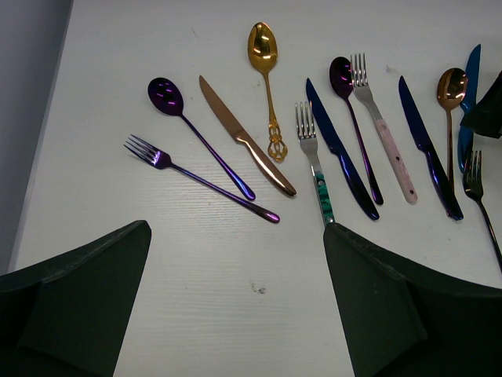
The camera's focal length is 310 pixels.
If this photo were flipped upside down, would the teal-handled fork @ (307, 129) appear above the gold spoon @ (263, 47)?
A. yes
B. no
A.

If an object sitting exactly at the photo's centre swapped places with the purple spoon @ (167, 96), which way would that object move, right or left?
A. left
B. right
A.

In the camera image, the copper knife @ (235, 129) is present on which side of the pink-handled fork @ (384, 133): left or right?
A. left
B. right
A.

If something struck the purple spoon @ (167, 96) on its left as seen in the photo, would the purple spoon @ (167, 96) move toward the middle or the edge of the frame?
A. the middle
B. the edge
A.

Suppose the pink-handled fork @ (384, 133) got nudged directly toward the teal-handled fork @ (307, 129). Would it move to the left or right in the image?
A. right
B. left
B.

Counting everything to the gripper's left as seen by the camera, is the teal-handled fork @ (307, 129) one of the things counted?
A. yes
B. no
B.

